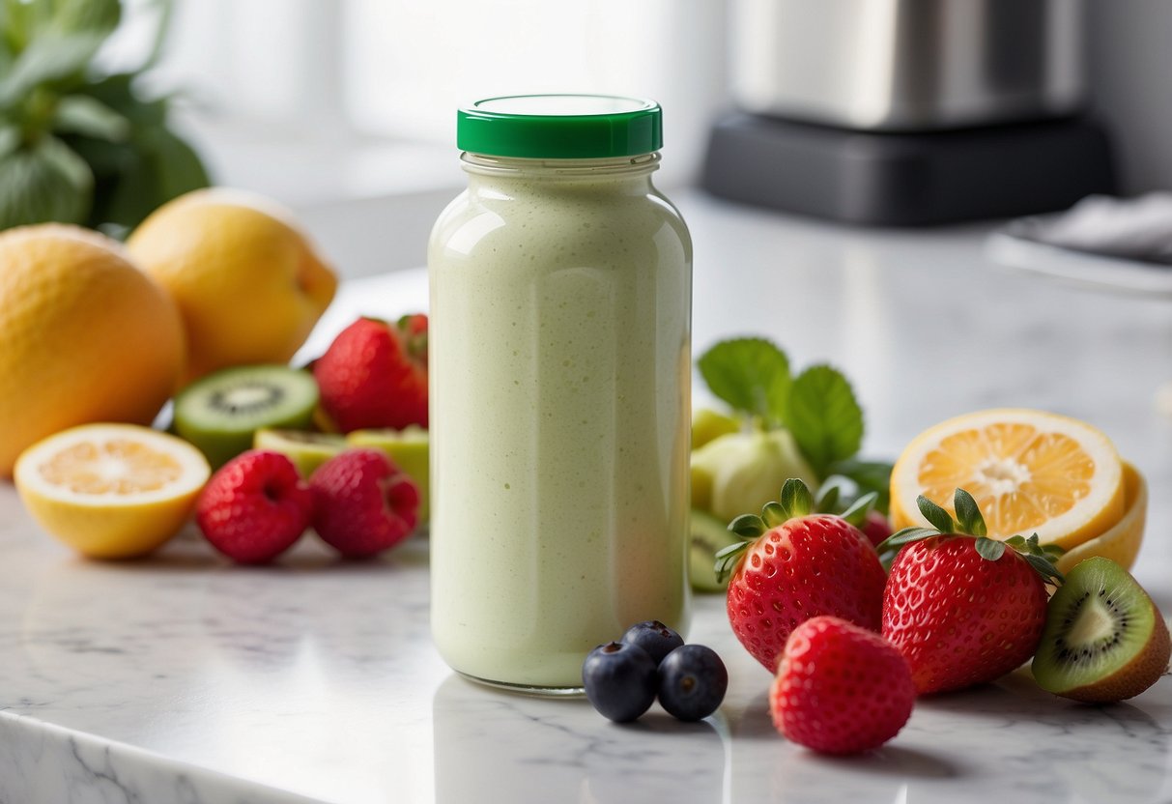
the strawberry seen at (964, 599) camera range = 0.568 m
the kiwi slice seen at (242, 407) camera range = 0.752 m
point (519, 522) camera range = 0.586 m
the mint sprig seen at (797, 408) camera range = 0.710 m
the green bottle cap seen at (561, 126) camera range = 0.569 m
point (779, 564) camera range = 0.577 m
